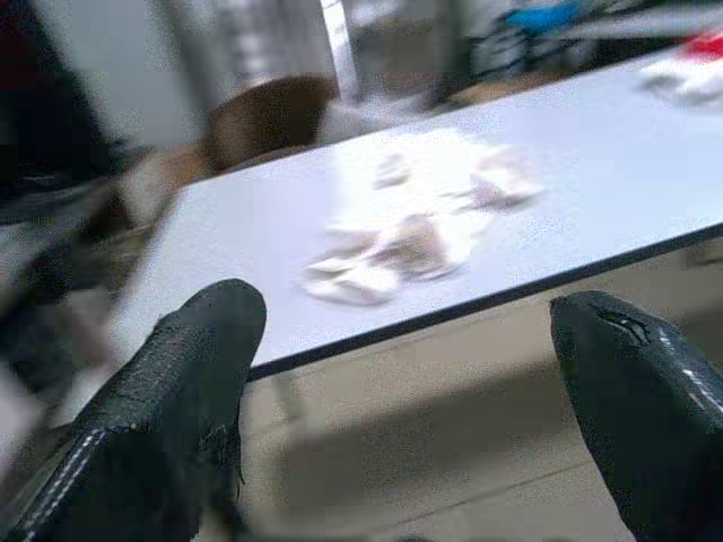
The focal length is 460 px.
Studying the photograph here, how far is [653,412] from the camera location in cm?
6.7

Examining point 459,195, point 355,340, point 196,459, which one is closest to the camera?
point 196,459

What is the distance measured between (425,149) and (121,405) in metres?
0.61

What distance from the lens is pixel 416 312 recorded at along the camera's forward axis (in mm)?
417

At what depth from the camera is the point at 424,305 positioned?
42.3 cm

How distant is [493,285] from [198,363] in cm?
38.5

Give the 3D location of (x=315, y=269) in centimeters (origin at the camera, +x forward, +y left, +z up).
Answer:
(51.8, 5.7, 0.6)

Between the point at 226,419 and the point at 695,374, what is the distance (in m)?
0.07

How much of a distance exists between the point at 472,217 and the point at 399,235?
0.10 metres

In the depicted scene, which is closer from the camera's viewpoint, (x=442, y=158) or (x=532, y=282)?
(x=532, y=282)

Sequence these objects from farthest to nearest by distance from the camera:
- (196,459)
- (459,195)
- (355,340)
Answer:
(459,195)
(355,340)
(196,459)

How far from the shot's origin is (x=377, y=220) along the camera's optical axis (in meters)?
0.48

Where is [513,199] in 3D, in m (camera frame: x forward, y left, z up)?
(0.556, -0.178, 0.091)

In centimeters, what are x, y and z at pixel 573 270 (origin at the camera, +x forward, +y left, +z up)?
(42.2, -19.1, 0.4)

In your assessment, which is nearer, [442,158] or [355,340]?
[355,340]

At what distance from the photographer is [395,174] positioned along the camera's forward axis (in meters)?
0.67

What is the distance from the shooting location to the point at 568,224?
1.601 ft

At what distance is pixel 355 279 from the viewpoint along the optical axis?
0.47m

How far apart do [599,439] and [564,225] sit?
0.45 metres

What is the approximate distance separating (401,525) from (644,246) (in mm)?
764

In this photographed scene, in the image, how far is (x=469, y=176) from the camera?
1.839 ft

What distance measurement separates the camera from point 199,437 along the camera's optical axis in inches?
2.70

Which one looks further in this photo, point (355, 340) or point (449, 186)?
point (449, 186)
